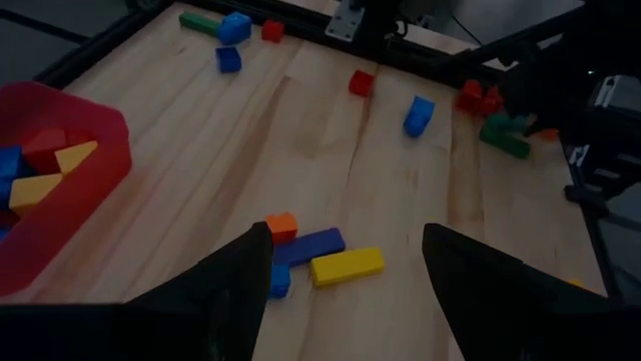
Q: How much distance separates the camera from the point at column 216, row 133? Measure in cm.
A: Estimated at 42.0 centimeters.
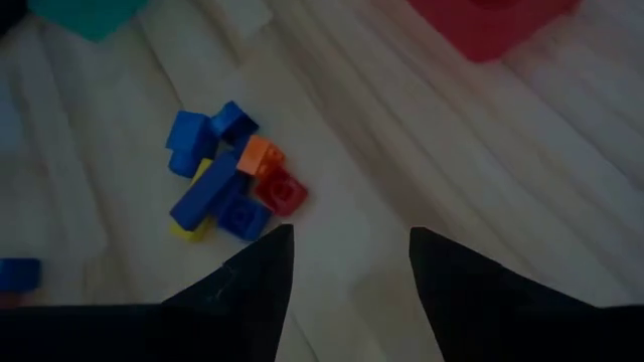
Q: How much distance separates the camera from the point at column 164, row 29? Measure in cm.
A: Estimated at 38.6 centimeters.
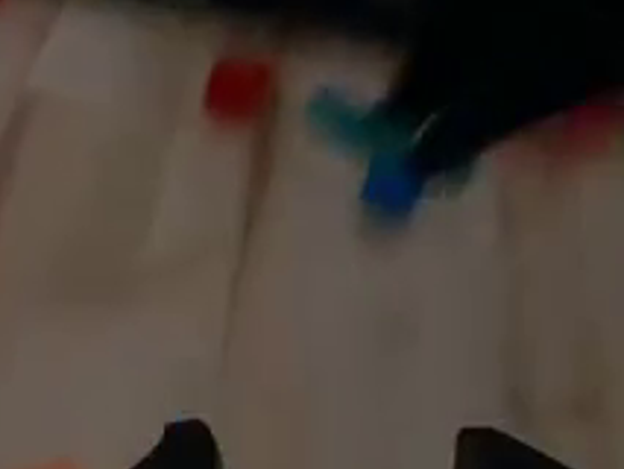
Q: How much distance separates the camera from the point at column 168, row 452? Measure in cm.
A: Estimated at 9.4 centimeters.
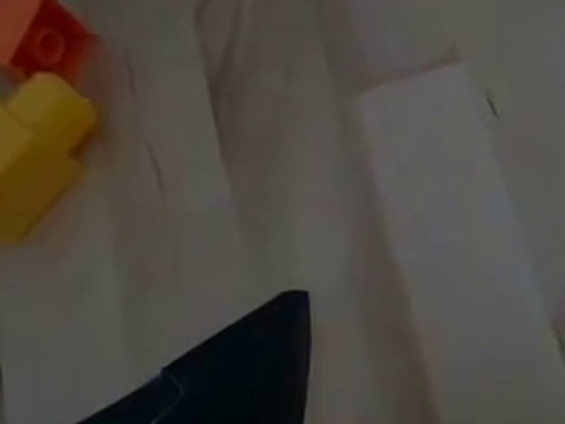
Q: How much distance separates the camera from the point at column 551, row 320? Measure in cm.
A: Estimated at 19.2 centimeters.
